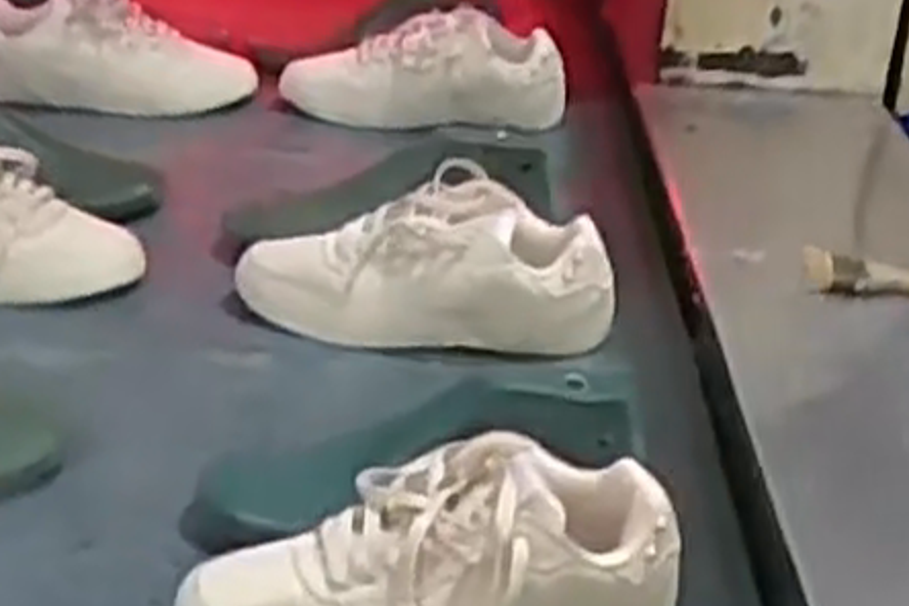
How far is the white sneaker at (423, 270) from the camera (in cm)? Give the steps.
Edges: (235, 265), (613, 281)
Actual size across the view ≈ 26.5 cm
Apparent size = √((613 − 235)² + (281 − 265)²) = 378 px
Focal length ≈ 1480 px
Distance from the camera = focal length × actual size / apparent size = 1480 × 26.5 / 378 = 103.8 cm
